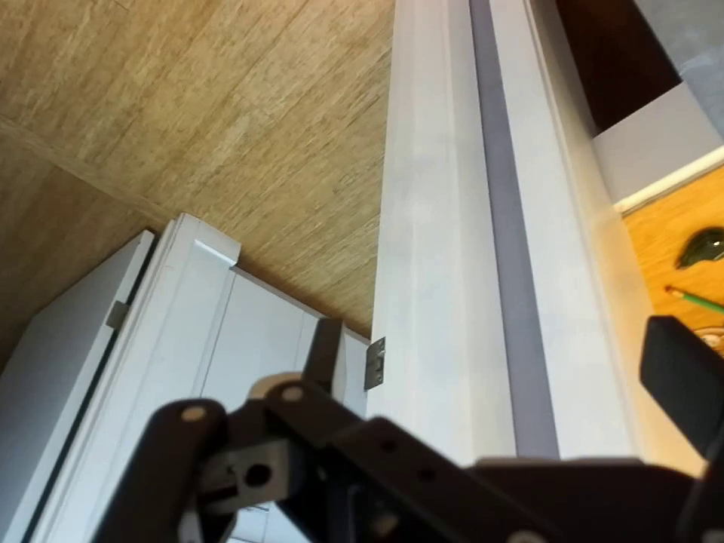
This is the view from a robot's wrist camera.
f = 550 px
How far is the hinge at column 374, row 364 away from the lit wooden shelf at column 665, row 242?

Straight-line distance, the hinge at column 374, row 364 to the lit wooden shelf at column 665, row 242: 0.42 metres.

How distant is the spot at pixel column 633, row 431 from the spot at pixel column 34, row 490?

The estimated distance from the spot at pixel column 633, row 431 to the spot at pixel column 34, row 490 is 1.49 metres.

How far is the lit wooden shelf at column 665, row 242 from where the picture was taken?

Judging by eye, the lit wooden shelf at column 665, row 242 is 0.70 metres from the camera.

